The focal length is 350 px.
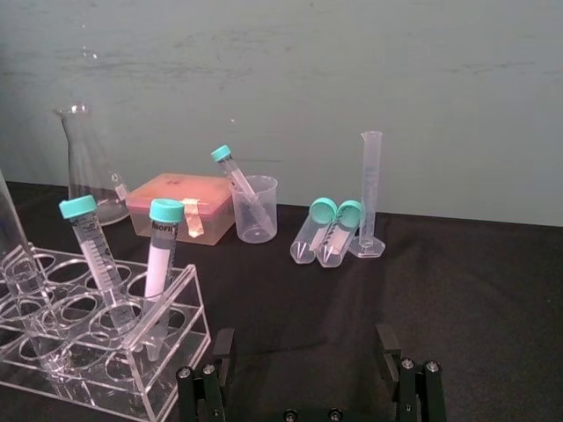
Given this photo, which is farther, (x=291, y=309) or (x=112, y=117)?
(x=112, y=117)

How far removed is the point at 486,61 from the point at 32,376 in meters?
0.722

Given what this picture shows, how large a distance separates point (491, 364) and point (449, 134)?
489mm

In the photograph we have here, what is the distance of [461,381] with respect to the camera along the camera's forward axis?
243mm

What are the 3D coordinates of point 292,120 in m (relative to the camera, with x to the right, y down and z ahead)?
(0.015, -0.200, 0.715)

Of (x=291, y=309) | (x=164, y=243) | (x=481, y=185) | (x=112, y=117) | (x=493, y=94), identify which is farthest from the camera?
(x=112, y=117)

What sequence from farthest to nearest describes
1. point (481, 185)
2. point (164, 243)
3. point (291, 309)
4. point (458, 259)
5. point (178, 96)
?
point (178, 96) > point (481, 185) > point (458, 259) > point (291, 309) > point (164, 243)

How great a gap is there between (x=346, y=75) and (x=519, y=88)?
0.292 m

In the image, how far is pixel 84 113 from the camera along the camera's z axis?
0.430 meters

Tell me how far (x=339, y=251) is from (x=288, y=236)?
0.080m

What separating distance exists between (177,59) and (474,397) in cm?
76.3

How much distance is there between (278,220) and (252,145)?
0.350 m

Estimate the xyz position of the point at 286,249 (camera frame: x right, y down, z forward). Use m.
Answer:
(0.001, 0.038, 0.404)

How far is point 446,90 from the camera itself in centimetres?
60.8

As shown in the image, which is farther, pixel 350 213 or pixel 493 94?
pixel 493 94

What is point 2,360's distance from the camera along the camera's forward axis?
267mm

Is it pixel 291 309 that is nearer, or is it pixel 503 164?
pixel 291 309

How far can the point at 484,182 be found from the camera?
658 millimetres

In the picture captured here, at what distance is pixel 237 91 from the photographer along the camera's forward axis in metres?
0.723

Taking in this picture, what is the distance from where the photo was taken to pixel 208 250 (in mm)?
409

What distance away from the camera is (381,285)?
0.339 m

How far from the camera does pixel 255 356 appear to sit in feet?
0.888

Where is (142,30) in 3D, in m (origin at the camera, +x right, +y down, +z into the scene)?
(-0.301, -0.392, 0.722)
